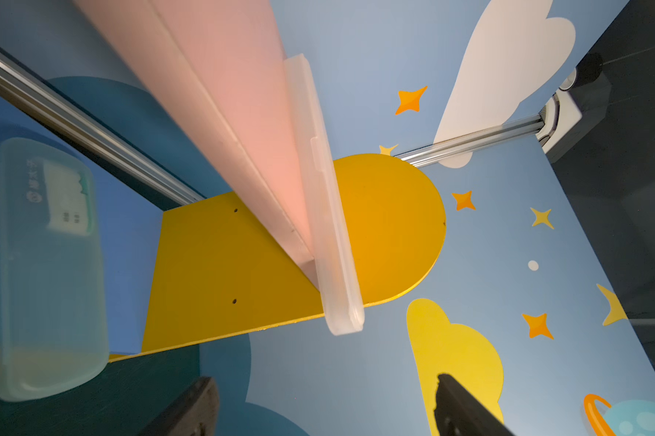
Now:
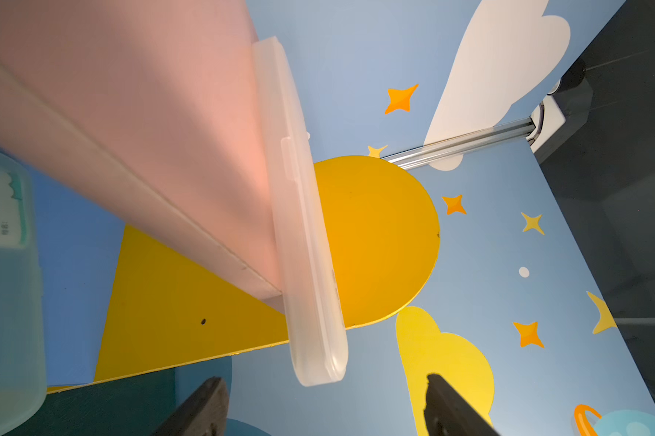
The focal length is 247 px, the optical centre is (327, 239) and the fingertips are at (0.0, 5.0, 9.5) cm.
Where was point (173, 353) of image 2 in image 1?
[209, 328]
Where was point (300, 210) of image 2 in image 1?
[328, 193]
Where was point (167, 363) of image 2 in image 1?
[203, 336]
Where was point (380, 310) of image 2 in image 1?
[392, 289]
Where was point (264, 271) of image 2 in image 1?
[304, 236]
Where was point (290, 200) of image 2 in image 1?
[319, 187]
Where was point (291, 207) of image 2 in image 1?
[320, 193]
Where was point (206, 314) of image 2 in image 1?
[238, 293]
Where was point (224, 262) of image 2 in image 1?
[280, 225]
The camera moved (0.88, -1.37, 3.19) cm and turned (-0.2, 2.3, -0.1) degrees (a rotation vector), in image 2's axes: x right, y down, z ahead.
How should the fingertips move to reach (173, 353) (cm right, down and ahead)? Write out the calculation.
In image 1: (209, 328)
Lens distortion: small
Corrected for the turn = (209, 328) rotated by (0.2, -2.3, 0.1) degrees = (197, 329)
Parallax in x = 197 - 173 = 24 px
Pixels from centre = 197 - 327 = -130 px
Depth = (focal length × move right - pixels from centre × move ahead) / parallax = (247 × 0.88 - (-130) × 3.19) / 24 = (217.36 - (-414.7)) / 24 = 632.06 / 24 = 26.3 cm
Right of the camera ≈ -16.4 cm
Down from the camera ≈ 11.3 cm
From the fingertips = (right, down, depth) - fingertips = (-16.4, 11.3, 26.3) - (0.0, 5.0, 9.5) = (-16.4, 6.3, 16.8) cm
Would the fingertips close on that exact spot? no
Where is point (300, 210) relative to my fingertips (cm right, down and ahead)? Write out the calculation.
In image 1: (328, 193)
Lens distortion: small
Corrected for the turn = (328, 193) rotated by (0.2, -2.3, 0.1) degrees = (318, 192)
Parallax in x = 318 - 300 = 18 px
Pixels from centre = 318 - 327 = -9 px
Depth = (focal length × move right - pixels from centre × move ahead) / parallax = (247 × 0.88 - (-9) × 3.19) / 18 = (217.36 - (-28.71)) / 18 = 246.07 / 18 = 13.7 cm
Right of the camera = (x - centre x) × depth / focal length = (300 - 327) × 13.7 / 247 = -1.5 cm
Down from the camera = (y - centre y) × depth / focal length = (210 - 239) × 13.7 / 247 = -1.6 cm
From the fingertips = (right, down, depth) - fingertips = (-1.5, -1.6, 13.7) - (0.0, 5.0, 9.5) = (-1.5, -6.6, 4.2) cm
Would the fingertips close on that exact spot? no
